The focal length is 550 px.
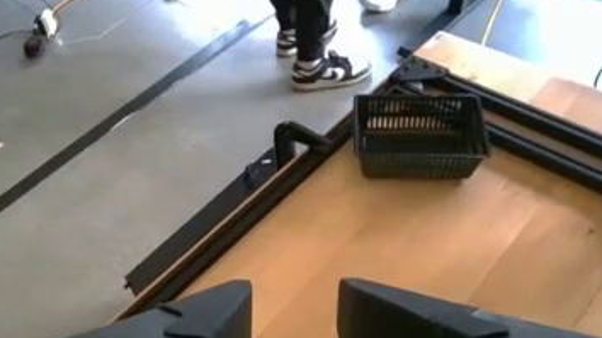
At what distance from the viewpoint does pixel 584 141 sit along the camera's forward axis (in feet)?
2.419

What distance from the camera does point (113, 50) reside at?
8.930 ft

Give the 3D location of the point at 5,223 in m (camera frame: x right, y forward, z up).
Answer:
(-1.104, 1.939, -0.200)

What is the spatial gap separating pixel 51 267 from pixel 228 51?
132.8 centimetres

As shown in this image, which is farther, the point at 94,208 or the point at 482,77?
the point at 94,208

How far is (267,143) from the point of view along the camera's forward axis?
217.1 cm

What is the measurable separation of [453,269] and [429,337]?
584mm

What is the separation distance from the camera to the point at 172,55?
2.649 m

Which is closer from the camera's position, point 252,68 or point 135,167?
point 135,167

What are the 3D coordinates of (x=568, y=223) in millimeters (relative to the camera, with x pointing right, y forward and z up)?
(307, 667, -65)

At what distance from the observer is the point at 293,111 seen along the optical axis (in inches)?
90.64

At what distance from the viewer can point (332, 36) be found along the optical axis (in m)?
2.378

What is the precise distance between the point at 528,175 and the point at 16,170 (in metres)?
2.031

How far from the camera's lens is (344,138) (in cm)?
78.0

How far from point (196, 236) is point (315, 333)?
618mm

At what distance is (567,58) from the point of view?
2.196m

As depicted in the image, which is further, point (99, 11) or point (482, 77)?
point (99, 11)

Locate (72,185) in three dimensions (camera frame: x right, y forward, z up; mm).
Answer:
(-893, 2065, -64)

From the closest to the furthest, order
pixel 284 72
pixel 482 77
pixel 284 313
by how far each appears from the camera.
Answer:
pixel 284 313 → pixel 482 77 → pixel 284 72

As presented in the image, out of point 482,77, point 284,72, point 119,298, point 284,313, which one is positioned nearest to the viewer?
point 284,313

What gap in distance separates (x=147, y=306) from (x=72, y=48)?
2.515m

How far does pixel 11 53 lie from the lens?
9.130ft

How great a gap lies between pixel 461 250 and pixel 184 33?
240.5 cm
